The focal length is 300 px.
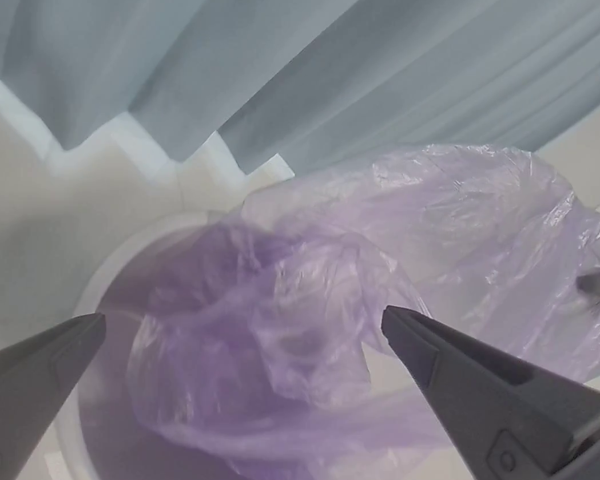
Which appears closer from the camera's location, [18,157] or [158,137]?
[18,157]

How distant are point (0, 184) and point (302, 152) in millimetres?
610

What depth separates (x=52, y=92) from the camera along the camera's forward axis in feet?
0.79

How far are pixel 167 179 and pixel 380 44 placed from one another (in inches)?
16.30

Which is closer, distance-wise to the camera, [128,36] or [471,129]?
[128,36]

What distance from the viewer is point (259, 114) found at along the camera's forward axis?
49.9 centimetres

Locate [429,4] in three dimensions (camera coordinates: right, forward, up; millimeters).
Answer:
(208, 335, 322)

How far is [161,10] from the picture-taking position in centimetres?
20.2

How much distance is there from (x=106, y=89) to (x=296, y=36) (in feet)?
0.76

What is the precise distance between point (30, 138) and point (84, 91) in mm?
149

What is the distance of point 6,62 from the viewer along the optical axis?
0.690 ft

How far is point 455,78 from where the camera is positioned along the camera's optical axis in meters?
0.53

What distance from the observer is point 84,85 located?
231mm

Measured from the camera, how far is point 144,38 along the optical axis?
22.8cm

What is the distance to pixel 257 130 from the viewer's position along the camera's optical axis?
0.52 m

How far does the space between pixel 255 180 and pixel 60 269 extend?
458mm

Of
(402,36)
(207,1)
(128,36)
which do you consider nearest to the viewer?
(128,36)

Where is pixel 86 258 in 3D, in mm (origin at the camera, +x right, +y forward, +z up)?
(-267, 321, -36)

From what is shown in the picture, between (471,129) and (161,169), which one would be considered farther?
(471,129)

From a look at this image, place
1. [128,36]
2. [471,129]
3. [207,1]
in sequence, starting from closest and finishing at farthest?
[128,36] < [207,1] < [471,129]

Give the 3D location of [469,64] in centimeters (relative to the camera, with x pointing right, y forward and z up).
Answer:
(36.9, 51.1, 33.2)

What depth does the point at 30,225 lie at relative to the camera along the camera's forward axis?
26.9 cm

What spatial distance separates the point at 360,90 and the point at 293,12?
20.3cm
